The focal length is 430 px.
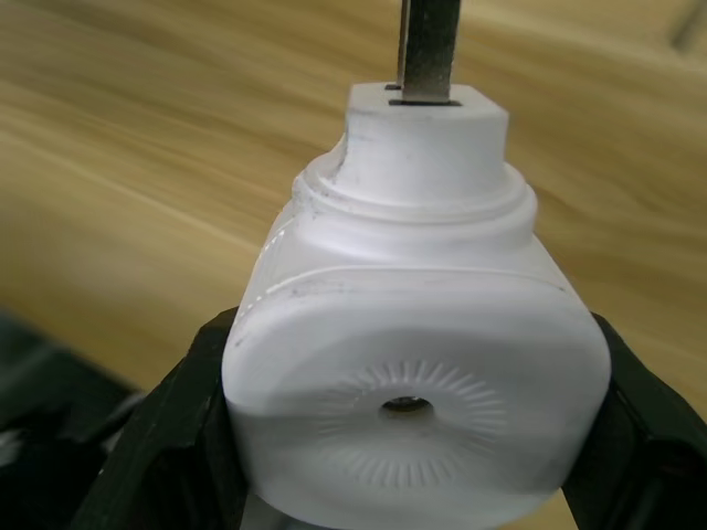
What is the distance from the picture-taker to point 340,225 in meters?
0.060

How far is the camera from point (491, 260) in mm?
60

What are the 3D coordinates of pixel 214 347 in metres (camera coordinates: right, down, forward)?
(-0.023, 0.014, 0.072)

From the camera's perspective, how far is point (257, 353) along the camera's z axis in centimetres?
5.7

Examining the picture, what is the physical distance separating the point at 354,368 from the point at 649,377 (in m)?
0.046

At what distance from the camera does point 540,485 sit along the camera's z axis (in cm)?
7.2

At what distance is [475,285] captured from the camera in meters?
0.056

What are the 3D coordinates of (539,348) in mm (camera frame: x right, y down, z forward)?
(25, 11, 58)

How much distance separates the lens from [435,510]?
0.076m

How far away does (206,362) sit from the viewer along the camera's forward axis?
68 millimetres

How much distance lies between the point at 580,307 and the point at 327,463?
46 millimetres

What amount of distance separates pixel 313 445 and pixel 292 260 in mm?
30

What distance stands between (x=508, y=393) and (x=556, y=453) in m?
0.017

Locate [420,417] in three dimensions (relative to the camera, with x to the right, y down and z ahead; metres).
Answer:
(0.010, 0.024, 0.067)

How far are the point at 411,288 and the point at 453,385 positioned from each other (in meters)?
0.016

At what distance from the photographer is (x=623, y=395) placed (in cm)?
6.2

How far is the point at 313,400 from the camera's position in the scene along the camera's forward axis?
0.201ft

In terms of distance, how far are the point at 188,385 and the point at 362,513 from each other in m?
0.039
